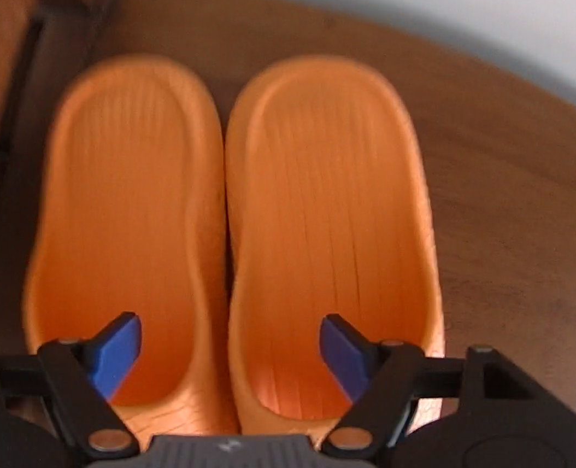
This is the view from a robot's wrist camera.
Q: Guess how far the surface at (183, 461) is from the lens. I need it in inches.
A: 2.0in or so.
Q: Of the surface at (527, 386) and the surface at (99, 456), which is a longer way from the camera?
A: I'd go with the surface at (527, 386).
Q: the depth at the surface at (366, 451) in inches?
A: The depth is 2.2in.
Q: Distance, the surface at (4, 440) to the surface at (299, 444) in inches?
A: Just about 1.8in.
Q: What distance is the surface at (299, 444) from the camera at in inches?
A: Estimated at 2.2in.
Q: The surface at (474, 407) — depth in inches?
A: Looks like 2.6in.
Q: Where along the depth axis is the surface at (4, 440), counting from the camera in inches?
A: Depth: 1.8in.
